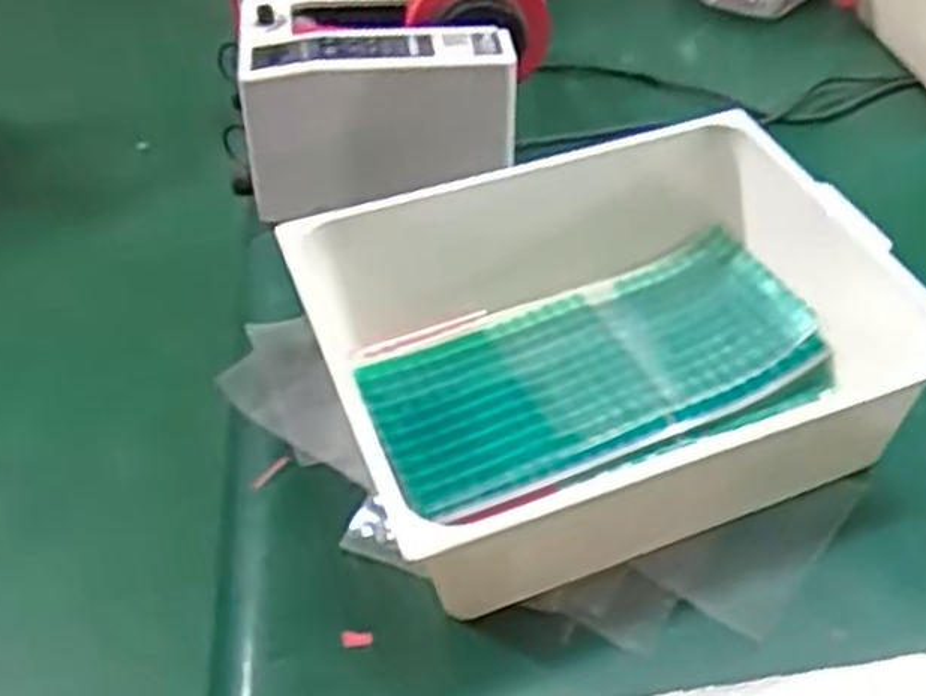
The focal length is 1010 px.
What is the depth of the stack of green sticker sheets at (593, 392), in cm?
71.2
